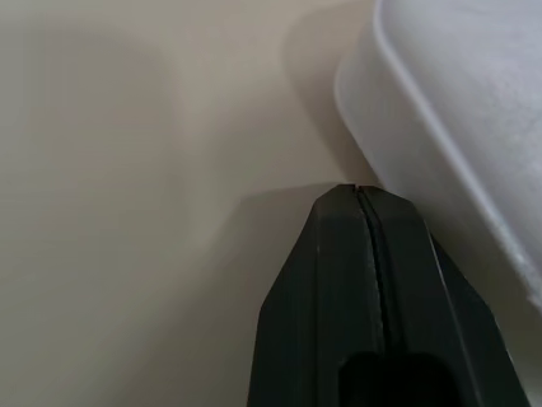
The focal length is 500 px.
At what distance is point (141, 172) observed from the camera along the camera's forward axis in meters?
0.096

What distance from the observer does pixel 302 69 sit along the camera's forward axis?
10.8 cm

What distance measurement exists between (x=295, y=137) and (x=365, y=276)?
1.80 inches

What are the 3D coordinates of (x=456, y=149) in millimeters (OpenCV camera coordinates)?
(27, -8, 71)

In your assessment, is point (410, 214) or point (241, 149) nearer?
point (410, 214)

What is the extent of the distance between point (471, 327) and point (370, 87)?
0.148ft

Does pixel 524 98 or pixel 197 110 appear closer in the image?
pixel 524 98

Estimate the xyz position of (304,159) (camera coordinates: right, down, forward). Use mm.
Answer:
(7, -9, 102)

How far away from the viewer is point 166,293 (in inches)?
3.50

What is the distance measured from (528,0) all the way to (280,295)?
0.068m

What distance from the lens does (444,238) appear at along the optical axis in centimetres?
8.1

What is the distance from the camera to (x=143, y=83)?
0.333 feet

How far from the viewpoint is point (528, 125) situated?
7.1 centimetres

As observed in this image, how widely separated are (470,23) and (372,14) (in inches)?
0.66

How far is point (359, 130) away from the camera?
0.093 meters

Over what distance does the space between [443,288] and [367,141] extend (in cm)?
3.9

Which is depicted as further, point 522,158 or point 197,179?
point 197,179

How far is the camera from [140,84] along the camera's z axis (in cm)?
10.1

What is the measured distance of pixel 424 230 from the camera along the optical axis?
0.068m

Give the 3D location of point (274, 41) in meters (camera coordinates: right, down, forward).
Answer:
(0.001, -0.036, 0.110)
